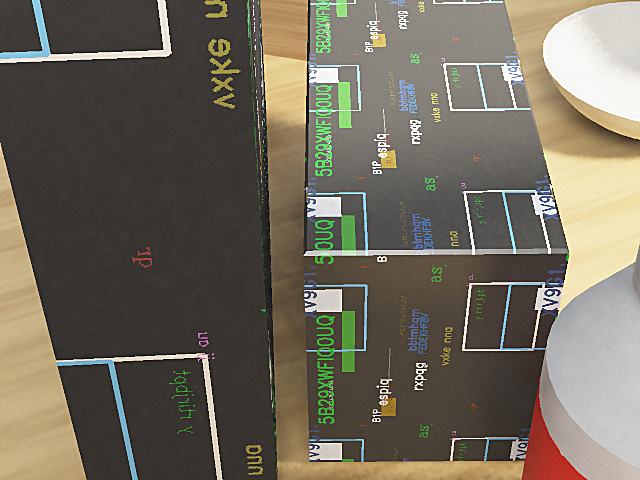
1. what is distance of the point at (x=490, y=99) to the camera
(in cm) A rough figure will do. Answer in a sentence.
The z-distance from the camera to the point at (x=490, y=99) is 29 centimeters.
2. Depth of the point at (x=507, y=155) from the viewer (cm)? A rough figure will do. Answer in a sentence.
The camera sees the point at (x=507, y=155) at a depth of 27 centimeters.
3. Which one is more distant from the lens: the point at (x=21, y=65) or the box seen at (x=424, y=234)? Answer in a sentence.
Of the point at (x=21, y=65) and the box seen at (x=424, y=234), the one with the larger depth is the box seen at (x=424, y=234).
